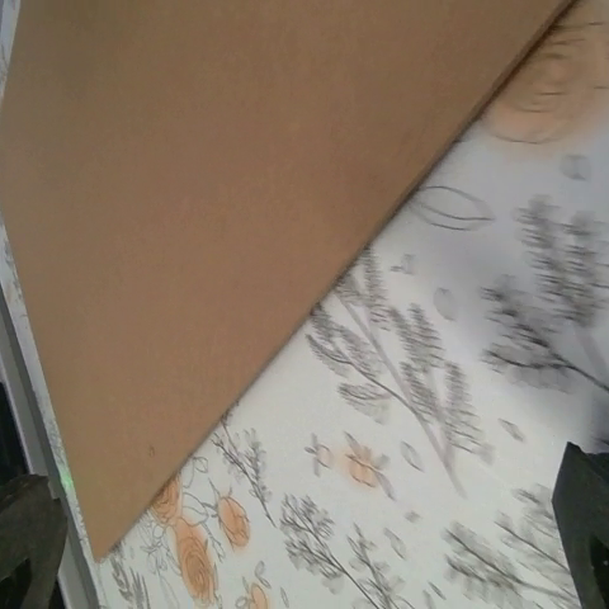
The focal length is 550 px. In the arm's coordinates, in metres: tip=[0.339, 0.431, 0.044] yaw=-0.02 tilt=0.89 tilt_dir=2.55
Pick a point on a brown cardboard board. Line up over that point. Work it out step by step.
Brown cardboard board: pixel (244, 190)
Spot straight below the gripper: (445, 457)
Gap right in the picture ≈ -0.065 m
Gap up in the picture ≈ 0.070 m
Picture right, in the arm's axes = (cos(yaw), sin(yaw)) = (cos(-0.02), sin(-0.02)) = (1.000, -0.020)
Picture up, in the arm's axes = (-sin(yaw), cos(yaw)) = (0.020, 1.000)
Move = gap right * picture right + gap up * picture up = -0.065 * (1.000, -0.020) + 0.070 * (0.020, 1.000) = (-0.064, 0.071) m
New position = tip + move = (0.339, 0.431) + (-0.064, 0.071) = (0.275, 0.502) m
Distance to move = sqrt((-0.064)^2 + 0.071^2) = 0.096 m
Already lined up (within 0.02 m)? 0.096 >= 0.02, so no
